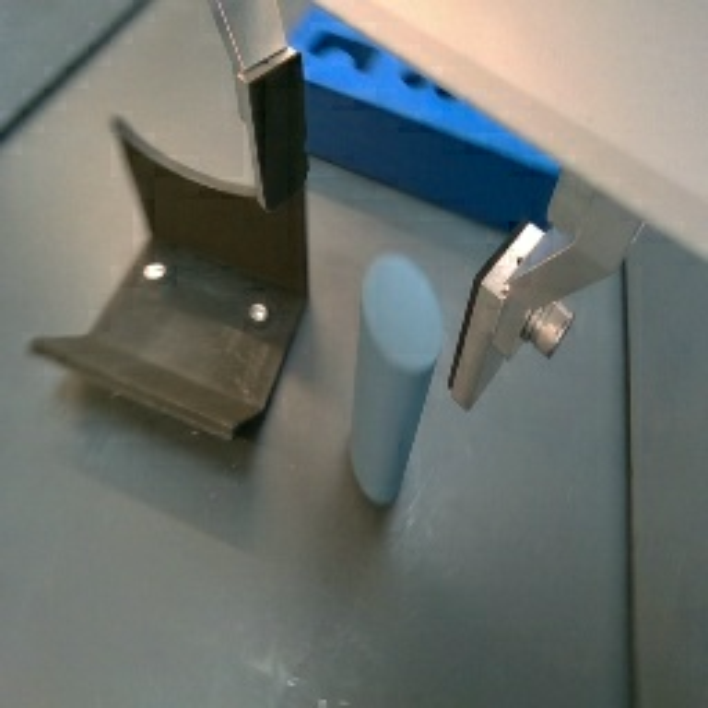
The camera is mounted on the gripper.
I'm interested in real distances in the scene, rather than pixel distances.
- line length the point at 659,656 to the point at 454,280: 0.192m.
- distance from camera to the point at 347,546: 0.223m.
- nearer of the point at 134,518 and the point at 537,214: The point at 134,518.
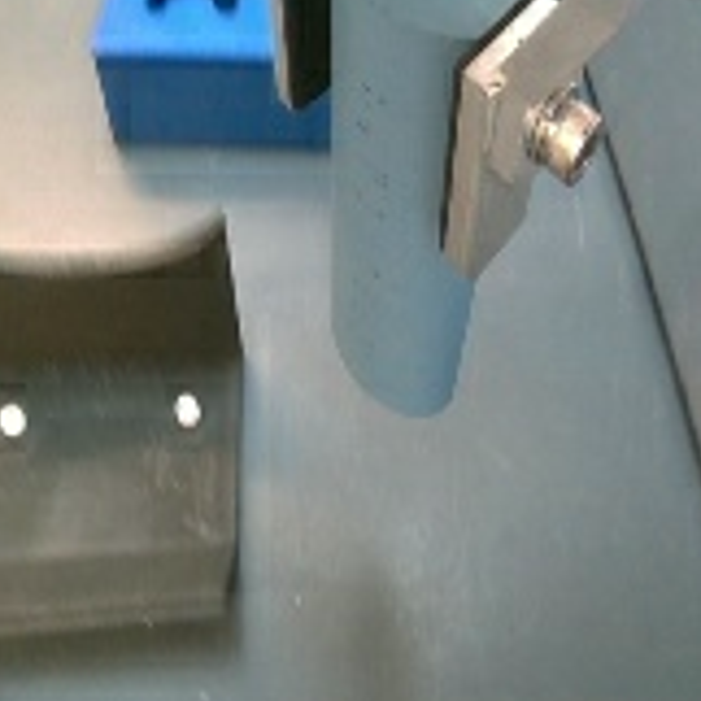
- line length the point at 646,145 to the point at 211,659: 0.294m.
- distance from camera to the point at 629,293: 0.347m.
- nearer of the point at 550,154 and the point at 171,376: The point at 550,154.
